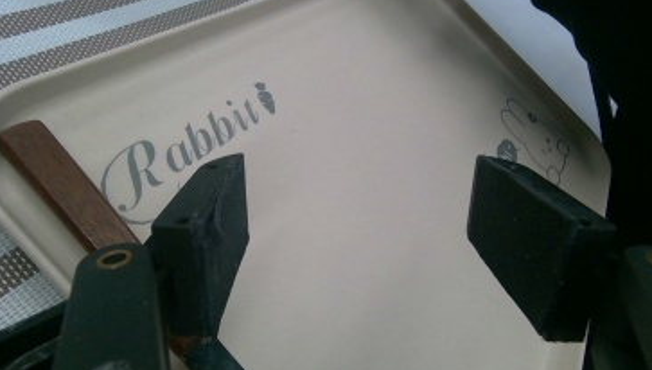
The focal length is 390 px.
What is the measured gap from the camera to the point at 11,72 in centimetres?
15.3

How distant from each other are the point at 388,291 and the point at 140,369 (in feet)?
0.500

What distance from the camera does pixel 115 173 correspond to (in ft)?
0.497

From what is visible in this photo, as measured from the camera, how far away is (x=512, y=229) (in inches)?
3.52

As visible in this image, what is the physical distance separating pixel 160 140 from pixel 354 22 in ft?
0.574

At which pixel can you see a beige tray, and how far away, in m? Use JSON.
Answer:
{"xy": [370, 142], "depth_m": 0.229}

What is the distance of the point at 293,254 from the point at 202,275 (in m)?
0.101

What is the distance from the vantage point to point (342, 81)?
0.242 metres

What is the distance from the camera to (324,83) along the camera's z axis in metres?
0.234

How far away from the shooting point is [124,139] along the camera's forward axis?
6.27 inches

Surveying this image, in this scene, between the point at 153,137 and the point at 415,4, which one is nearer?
the point at 153,137

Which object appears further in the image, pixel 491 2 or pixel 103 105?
pixel 491 2

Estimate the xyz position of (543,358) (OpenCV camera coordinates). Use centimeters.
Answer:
(11.8, 9.4, 21.5)

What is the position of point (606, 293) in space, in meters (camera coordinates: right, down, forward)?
(0.052, 0.020, 0.073)

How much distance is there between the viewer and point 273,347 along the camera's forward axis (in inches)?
5.92

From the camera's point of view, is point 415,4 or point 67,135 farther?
point 415,4

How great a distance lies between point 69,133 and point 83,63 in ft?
0.099

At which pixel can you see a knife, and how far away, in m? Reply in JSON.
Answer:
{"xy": [54, 178], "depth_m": 0.131}

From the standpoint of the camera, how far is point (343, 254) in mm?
185
